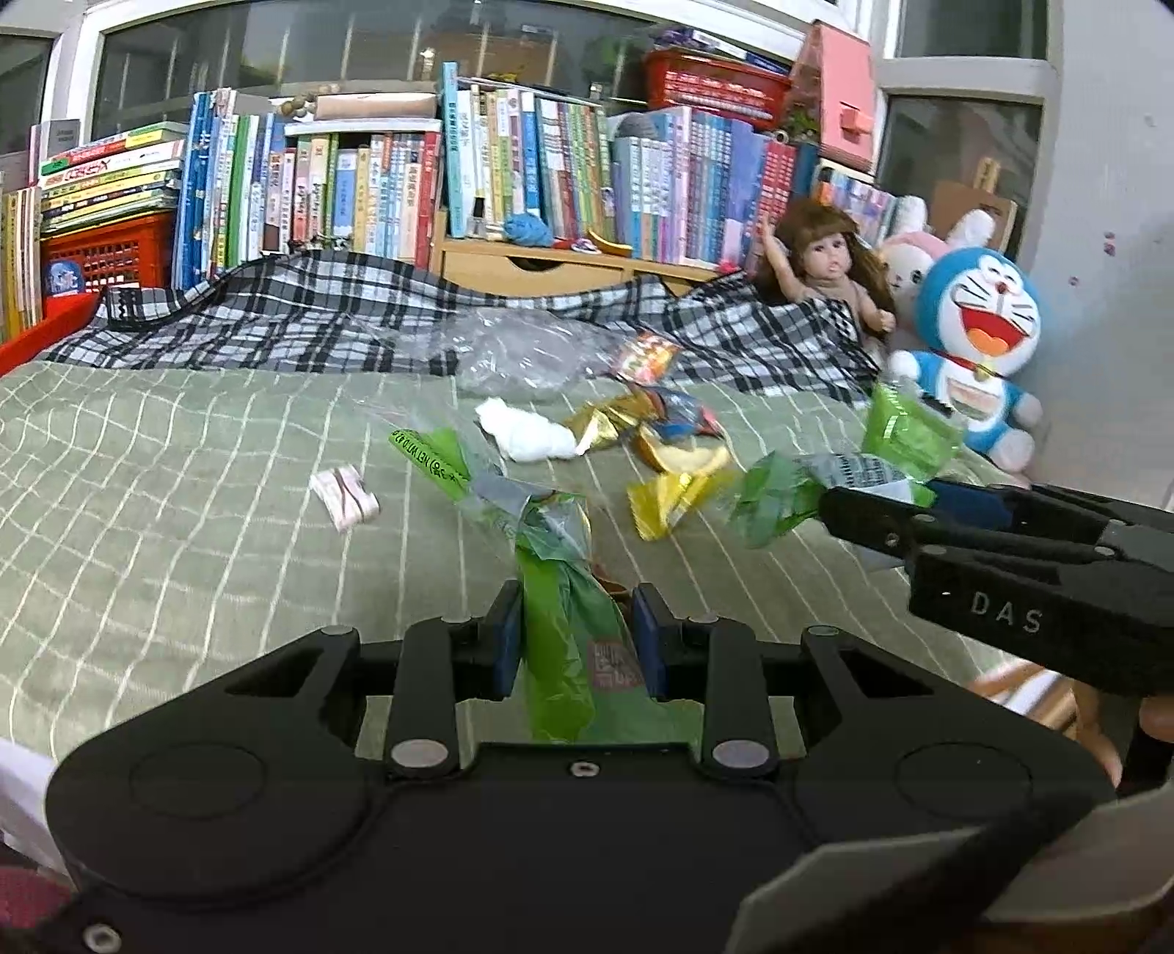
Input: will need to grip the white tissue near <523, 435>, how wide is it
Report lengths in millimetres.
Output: The physical width of the white tissue near <523, 435> comes out to 34 millimetres.
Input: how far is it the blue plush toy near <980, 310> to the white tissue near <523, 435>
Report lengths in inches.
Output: The segment joining the blue plush toy near <980, 310> and the white tissue near <523, 435> has a length of 20.0 inches.
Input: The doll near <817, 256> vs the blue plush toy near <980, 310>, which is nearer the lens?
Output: From the camera's viewpoint, the closer of the doll near <817, 256> and the blue plush toy near <980, 310> is the blue plush toy.
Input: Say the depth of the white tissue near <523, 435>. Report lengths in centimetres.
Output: The distance from the camera to the white tissue near <523, 435> is 34.9 centimetres.
